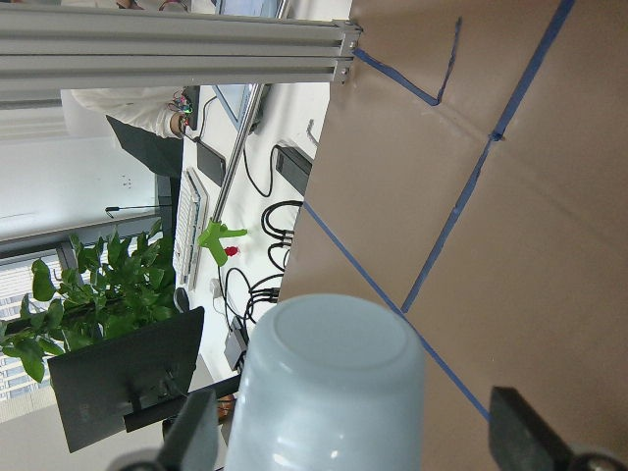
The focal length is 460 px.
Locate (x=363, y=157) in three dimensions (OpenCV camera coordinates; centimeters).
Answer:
(5.9, -9.6, 56.3)

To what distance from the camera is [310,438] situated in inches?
5.07

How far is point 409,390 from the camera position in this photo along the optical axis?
5.28 inches

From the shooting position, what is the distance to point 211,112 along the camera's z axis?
3.591 ft

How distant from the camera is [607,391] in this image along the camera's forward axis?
37.2cm

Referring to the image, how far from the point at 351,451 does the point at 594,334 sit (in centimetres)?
32.8

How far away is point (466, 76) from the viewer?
0.422 metres

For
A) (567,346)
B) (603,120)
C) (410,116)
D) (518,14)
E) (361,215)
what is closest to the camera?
(603,120)

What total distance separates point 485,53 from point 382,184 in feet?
0.619

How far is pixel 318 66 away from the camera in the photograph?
1.684 feet

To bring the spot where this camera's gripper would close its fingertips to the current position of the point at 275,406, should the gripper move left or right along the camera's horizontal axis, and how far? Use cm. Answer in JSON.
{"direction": "left", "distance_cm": 2.4}

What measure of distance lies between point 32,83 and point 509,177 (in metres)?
0.411

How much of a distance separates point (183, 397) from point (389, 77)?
93.2cm

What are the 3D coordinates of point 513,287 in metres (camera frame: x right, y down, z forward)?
(0.185, 0.048, 0.426)

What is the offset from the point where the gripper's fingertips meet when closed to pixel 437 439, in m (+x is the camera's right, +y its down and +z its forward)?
(0.137, 0.192, 0.400)

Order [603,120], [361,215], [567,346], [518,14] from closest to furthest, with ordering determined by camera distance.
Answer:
[603,120], [518,14], [567,346], [361,215]

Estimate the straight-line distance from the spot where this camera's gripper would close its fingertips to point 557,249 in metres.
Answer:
0.298

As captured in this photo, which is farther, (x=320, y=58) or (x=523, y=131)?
(x=320, y=58)

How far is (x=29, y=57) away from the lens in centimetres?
35.7

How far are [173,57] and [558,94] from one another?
13.06 inches

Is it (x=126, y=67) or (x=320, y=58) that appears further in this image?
(x=320, y=58)

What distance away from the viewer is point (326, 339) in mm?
138

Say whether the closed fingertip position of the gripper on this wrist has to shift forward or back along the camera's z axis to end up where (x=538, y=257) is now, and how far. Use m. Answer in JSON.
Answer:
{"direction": "forward", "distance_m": 0.239}

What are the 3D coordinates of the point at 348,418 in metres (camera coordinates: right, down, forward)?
(0.009, 0.051, 0.127)

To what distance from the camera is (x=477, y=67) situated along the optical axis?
16.16 inches

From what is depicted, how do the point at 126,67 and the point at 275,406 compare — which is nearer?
the point at 275,406

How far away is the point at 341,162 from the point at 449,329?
0.249m
